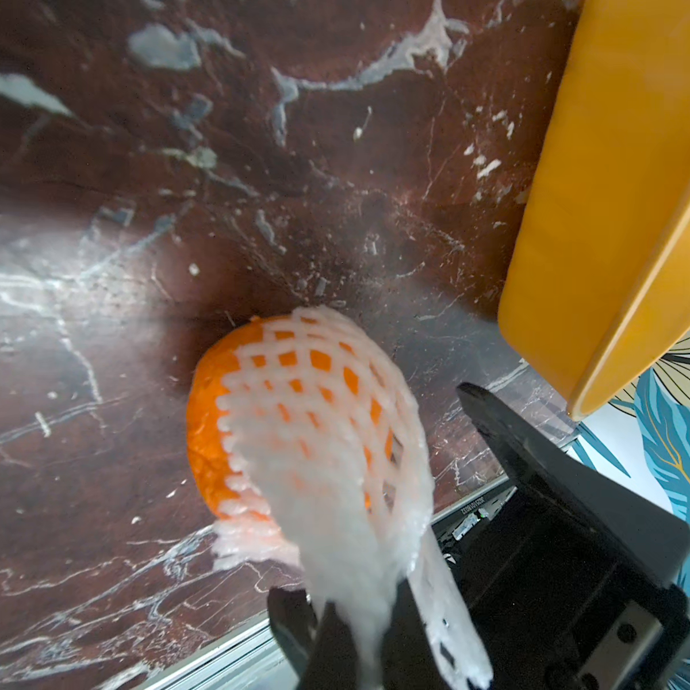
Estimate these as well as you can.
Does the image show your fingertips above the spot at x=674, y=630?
Yes.
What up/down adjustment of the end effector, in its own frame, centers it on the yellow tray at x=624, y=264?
4.9 centimetres up.
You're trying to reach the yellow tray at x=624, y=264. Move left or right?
Right.
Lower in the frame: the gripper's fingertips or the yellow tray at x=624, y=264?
The gripper's fingertips.
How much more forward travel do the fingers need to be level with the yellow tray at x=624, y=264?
Approximately 7.3 centimetres.
